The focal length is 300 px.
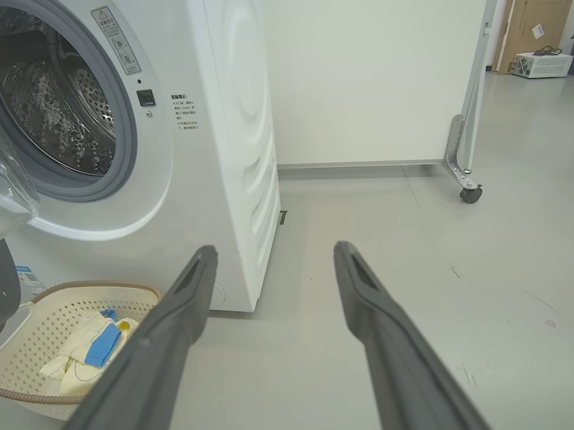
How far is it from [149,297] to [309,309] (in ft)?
1.082

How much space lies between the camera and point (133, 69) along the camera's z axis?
1.254 feet

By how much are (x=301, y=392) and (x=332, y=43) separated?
3.039 ft

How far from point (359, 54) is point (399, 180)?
46.4 centimetres

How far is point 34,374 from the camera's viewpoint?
0.522 m

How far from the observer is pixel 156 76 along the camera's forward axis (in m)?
0.368

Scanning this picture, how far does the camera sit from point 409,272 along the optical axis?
2.404 feet

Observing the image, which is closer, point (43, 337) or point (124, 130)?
point (124, 130)

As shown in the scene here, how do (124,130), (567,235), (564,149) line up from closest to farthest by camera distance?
(124,130) < (567,235) < (564,149)

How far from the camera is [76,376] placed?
444 mm

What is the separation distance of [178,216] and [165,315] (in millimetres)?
445

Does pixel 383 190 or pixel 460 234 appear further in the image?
pixel 383 190

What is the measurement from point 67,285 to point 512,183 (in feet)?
4.342

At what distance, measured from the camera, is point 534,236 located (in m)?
0.804

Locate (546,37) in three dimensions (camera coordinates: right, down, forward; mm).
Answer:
(2182, -1491, 2476)

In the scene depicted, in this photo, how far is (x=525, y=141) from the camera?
1336 millimetres

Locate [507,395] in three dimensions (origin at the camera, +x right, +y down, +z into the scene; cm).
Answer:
(36.1, 29.7, 48.8)

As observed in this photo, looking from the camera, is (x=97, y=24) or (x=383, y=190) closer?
(x=97, y=24)

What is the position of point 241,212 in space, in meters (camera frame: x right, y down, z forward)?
(-0.082, -0.004, 0.528)

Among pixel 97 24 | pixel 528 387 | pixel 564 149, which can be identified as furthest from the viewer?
pixel 564 149

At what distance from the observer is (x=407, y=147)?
107.8 centimetres

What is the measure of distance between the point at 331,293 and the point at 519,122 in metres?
1.526

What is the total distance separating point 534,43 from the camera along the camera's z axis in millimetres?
2496
